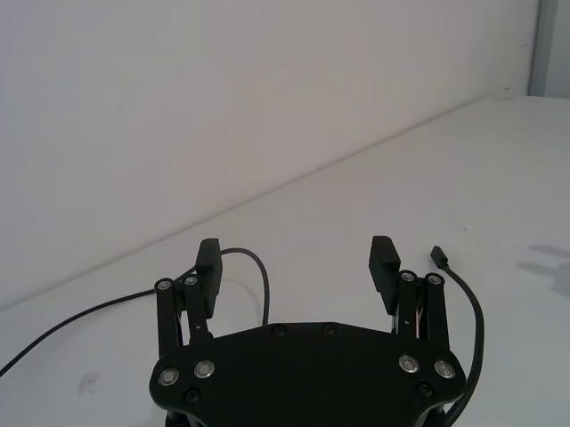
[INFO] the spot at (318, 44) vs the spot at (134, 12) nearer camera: the spot at (134, 12)
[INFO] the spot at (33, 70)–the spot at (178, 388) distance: 16.4 in
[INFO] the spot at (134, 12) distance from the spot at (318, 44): 10.2 in
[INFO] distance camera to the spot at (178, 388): 3.8 in
